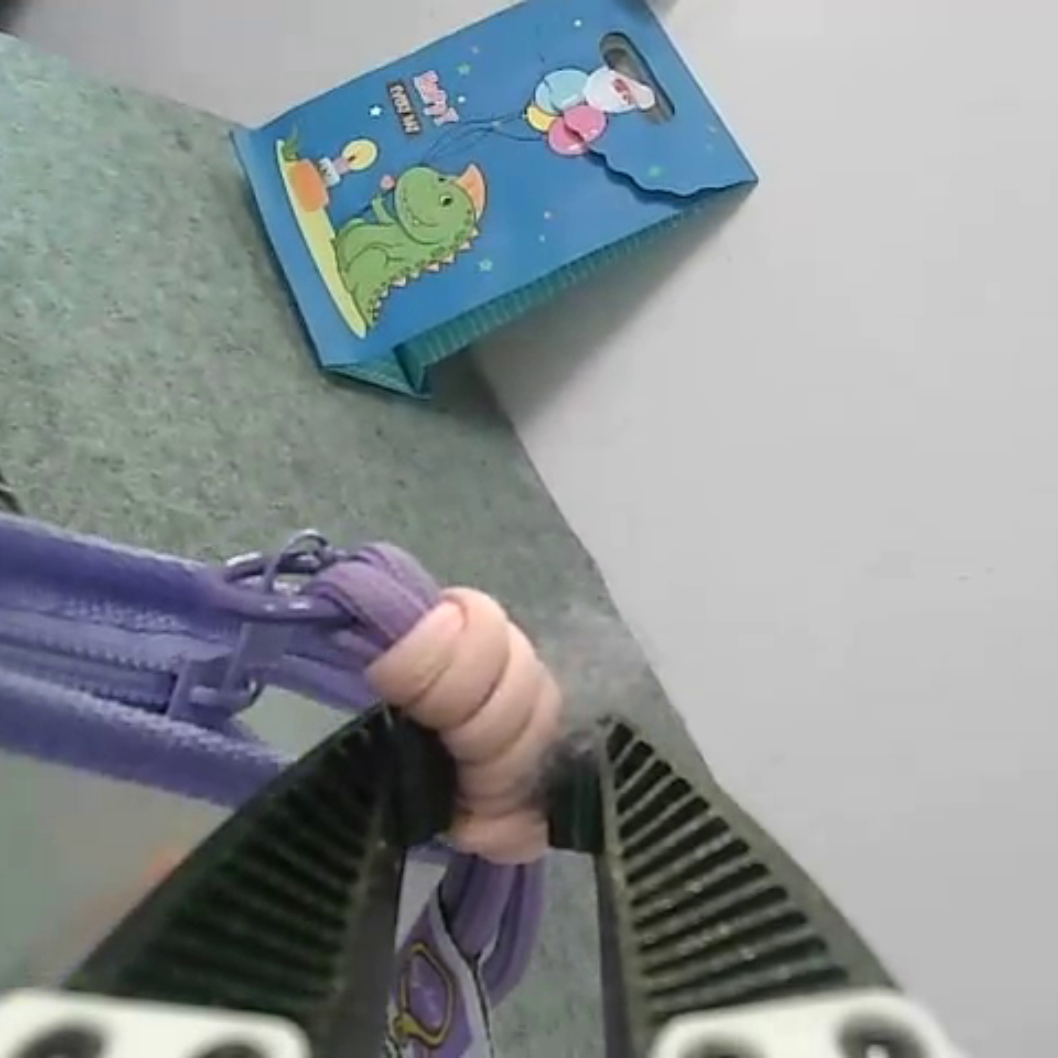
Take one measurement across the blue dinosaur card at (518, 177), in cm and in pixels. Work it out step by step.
Actual span ≈ 26.5 cm
Opposite edges: (288, 282), (702, 94)
Apparent span = √((702 - 288)² + (282 - 94)²) = 455 px
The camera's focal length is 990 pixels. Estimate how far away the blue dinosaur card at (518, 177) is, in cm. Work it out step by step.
Distance = focal length · actual span / apparent span = 990 · 26.5 / 455 = 57.7 cm
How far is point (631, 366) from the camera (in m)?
0.615
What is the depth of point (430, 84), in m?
0.616
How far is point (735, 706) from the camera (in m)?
0.567
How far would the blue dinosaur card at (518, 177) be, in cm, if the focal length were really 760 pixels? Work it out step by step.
Distance = focal length · actual span / apparent span = 760 · 26.5 / 455 = 44.3 cm
